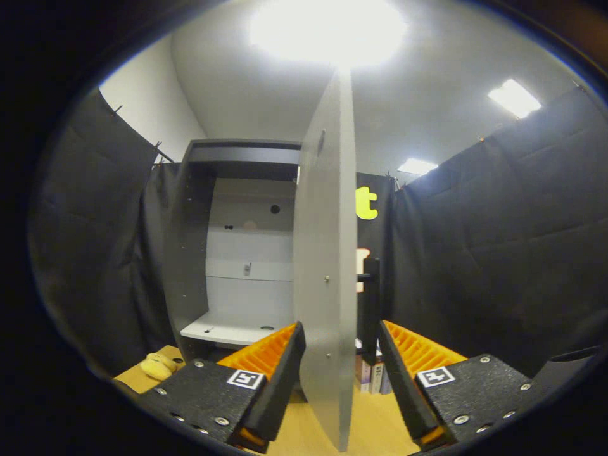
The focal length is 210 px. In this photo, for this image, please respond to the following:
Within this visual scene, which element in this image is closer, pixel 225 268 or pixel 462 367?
pixel 462 367

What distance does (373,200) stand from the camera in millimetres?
1488

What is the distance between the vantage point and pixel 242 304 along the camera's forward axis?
70.3 centimetres

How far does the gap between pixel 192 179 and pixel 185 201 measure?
0.084 metres

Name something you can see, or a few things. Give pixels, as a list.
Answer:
- wooden counter [371,418]

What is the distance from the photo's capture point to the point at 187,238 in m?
0.549

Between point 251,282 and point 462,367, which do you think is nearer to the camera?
point 462,367

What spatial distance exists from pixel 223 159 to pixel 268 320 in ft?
1.955

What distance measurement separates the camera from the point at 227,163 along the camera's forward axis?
1.886ft

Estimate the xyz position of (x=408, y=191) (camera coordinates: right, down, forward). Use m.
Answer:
(0.752, -0.317, 1.356)

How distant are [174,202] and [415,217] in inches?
51.70

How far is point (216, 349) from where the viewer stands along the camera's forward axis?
0.599 meters

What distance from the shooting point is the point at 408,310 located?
109.2 centimetres

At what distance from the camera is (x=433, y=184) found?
1078mm

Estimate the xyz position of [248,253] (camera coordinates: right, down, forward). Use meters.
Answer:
(-0.209, 0.106, 0.751)

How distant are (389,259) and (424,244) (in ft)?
0.974

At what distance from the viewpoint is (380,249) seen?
1349 mm

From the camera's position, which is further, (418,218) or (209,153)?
(418,218)
